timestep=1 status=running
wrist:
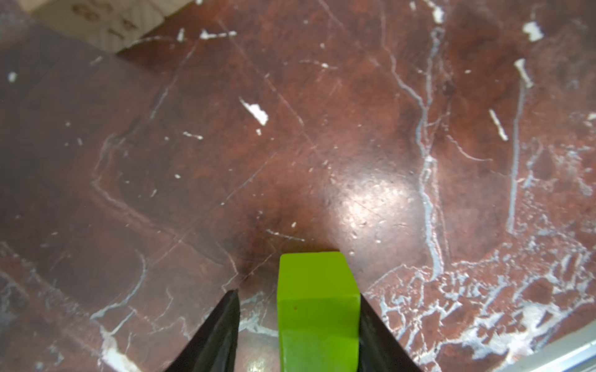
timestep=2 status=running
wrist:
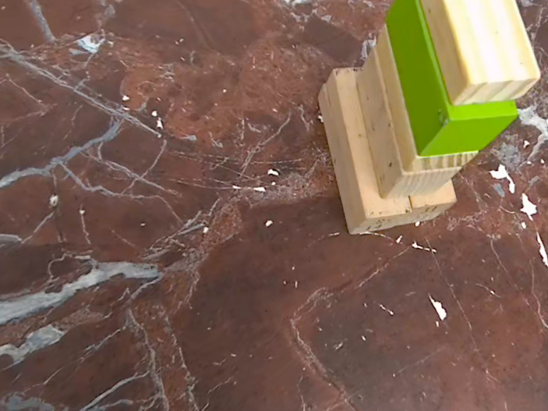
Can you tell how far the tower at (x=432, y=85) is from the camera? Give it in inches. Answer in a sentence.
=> I'd estimate 7.4 inches.
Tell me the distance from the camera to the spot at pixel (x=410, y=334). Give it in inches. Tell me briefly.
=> 10.1 inches or so.
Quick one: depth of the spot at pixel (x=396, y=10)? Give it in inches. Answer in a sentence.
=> I'd estimate 8.3 inches.
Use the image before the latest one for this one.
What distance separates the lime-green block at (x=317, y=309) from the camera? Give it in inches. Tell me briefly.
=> Depth: 2.9 inches.
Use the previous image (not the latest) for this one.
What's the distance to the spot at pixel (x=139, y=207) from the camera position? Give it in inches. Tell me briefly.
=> 3.7 inches from the camera.
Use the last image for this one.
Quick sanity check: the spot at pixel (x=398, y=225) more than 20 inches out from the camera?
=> no
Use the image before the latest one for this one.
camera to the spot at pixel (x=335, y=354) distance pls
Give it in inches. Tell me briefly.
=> Looks like 3.0 inches.
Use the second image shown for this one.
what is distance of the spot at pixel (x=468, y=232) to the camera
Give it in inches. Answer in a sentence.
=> Its depth is about 11.0 inches.
